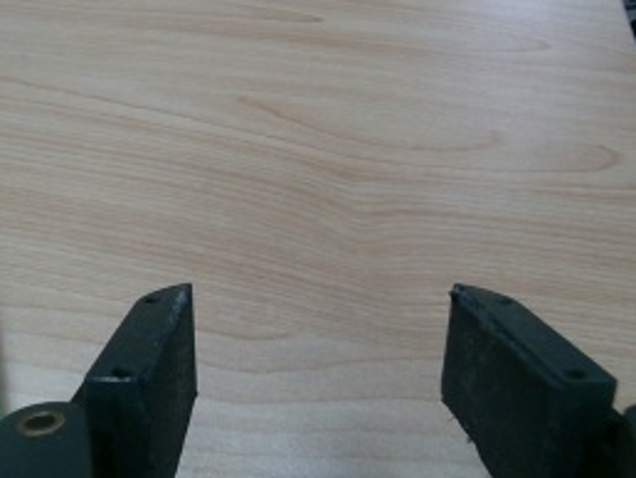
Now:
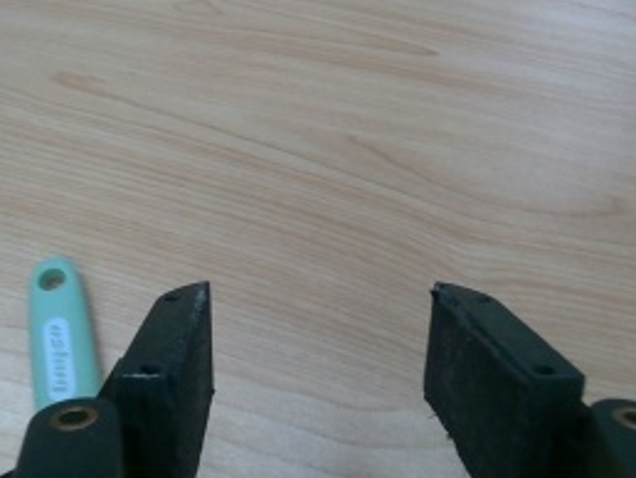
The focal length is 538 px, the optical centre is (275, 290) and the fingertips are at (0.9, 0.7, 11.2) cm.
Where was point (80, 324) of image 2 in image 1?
out of view
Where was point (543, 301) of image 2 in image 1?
[429, 227]
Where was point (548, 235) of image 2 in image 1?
[432, 168]
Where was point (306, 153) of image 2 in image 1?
[198, 115]
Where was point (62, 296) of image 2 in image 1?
out of view
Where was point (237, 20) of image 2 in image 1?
[129, 4]
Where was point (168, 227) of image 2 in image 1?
[61, 191]
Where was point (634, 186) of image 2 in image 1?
[511, 120]
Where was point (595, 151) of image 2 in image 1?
[474, 93]
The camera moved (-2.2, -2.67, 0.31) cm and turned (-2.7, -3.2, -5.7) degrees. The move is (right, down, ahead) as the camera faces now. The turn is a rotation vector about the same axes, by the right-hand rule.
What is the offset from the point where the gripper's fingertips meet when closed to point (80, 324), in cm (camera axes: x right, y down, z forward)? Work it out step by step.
In image 1: out of view, so can't triangulate
Estimated depth ≈ 15.0 cm
Right of the camera = (x - centre x) · depth / focal length = (80 - 275) · 15.0 / 538 = -5.4 cm
Down from the camera = (y - centre y) · depth / focal length = (324 - 290) · 15.0 / 538 = 0.9 cm
From the fingertips = (right, down, depth) - fingertips = (-5.4, 0.9, 15.0) - (0.9, 0.7, 11.2) = (-6.3, 0.2, 3.8) cm
If I closed now, would that point be between the fingertips? no
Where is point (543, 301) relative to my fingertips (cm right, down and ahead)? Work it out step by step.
In image 1: (429, 227)
Lens distortion: small
Corrected for the turn = (429, 227) rotated by (2.7, 3.2, 5.7) degrees = (470, 217)
Parallax in y = 217 - 301 = -84 px
Pixels from centre = 217 - 290 = -73 px
Depth = (focal length · move down - pixels from centre · move ahead) / parallax = (538 · (-2.67) - (-73) · 0.31) / (-84) = (-1436.46 - (-22.63)) / (-84) = -1413.83 / (-84) = 16.8 cm
Right of the camera = (x - centre x) · depth / focal length = (543 - 275) · 16.8 / 538 = 8.4 cm
Down from the camera = (y - centre y) · depth / focal length = (301 - 290) · 16.8 / 538 = 0.3 cm
From the fingertips = (right, down, depth) - fingertips = (8.4, 0.3, 16.8) - (0.9, 0.7, 11.2) = (7.5, -0.4, 5.6) cm
If I closed now, would that point be between the fingertips? no
